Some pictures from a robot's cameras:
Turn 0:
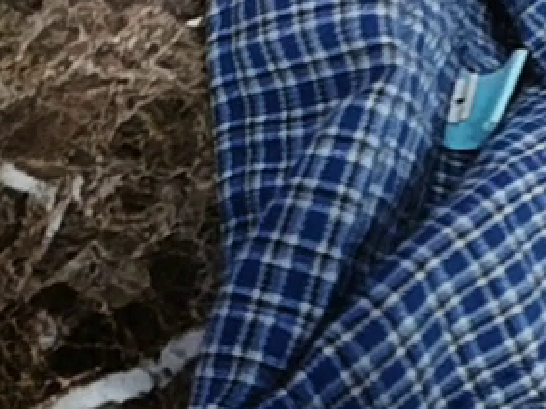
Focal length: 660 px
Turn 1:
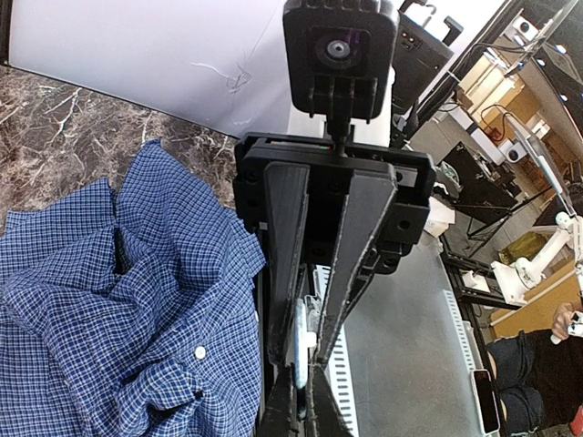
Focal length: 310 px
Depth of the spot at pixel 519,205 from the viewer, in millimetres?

3258

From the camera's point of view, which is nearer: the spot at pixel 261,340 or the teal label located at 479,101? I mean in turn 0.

spot at pixel 261,340

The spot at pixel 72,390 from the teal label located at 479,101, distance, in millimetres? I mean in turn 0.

94

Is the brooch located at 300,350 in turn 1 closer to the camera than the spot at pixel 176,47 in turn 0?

yes

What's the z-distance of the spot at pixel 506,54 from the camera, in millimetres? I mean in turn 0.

143

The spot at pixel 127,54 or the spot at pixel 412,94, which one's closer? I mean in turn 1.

spot at pixel 412,94

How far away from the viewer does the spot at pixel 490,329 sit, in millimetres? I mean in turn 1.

2093

